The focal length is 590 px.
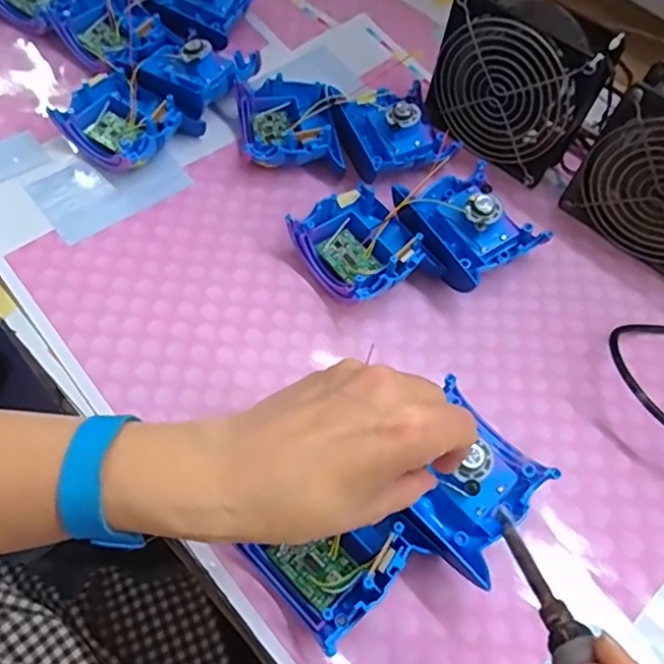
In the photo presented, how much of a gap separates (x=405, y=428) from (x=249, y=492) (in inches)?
2.63

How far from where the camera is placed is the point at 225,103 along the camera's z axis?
0.49 metres

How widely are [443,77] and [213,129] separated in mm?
196

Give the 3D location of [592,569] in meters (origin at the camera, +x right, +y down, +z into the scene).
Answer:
(0.149, 0.136, 0.346)

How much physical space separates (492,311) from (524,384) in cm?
5.9

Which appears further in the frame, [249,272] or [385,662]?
[249,272]

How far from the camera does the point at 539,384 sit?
403 millimetres

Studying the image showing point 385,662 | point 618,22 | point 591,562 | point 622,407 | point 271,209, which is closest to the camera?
point 385,662

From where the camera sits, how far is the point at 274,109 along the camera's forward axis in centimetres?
48.0

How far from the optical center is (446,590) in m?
0.33

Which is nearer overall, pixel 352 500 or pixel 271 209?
pixel 352 500

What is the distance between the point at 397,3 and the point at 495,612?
578mm

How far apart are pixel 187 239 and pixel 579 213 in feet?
1.02

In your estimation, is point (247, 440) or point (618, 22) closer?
point (247, 440)

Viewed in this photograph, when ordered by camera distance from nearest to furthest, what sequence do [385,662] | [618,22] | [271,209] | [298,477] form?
[298,477] → [385,662] → [271,209] → [618,22]

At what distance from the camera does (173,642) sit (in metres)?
0.47

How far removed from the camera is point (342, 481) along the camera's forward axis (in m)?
0.23

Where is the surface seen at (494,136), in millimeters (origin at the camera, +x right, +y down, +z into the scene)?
(131, -158, 478)

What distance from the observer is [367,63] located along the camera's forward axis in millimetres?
545

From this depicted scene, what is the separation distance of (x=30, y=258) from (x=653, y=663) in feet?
1.49

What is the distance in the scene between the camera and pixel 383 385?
9.58 inches

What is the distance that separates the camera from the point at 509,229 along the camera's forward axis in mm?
427

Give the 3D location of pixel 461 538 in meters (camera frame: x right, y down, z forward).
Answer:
(0.071, 0.112, 0.327)
